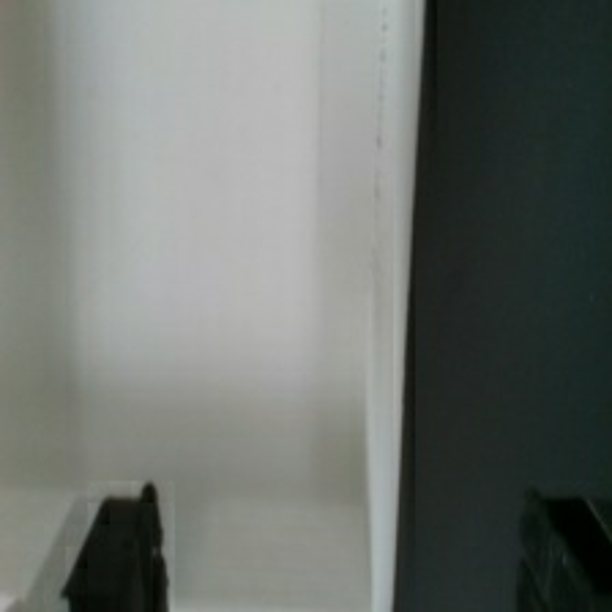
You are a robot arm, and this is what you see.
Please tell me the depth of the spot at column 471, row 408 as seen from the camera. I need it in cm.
It's roughly 22 cm from the lens.
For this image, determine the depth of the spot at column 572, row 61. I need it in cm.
19 cm, roughly.
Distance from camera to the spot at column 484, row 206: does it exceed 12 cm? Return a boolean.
True
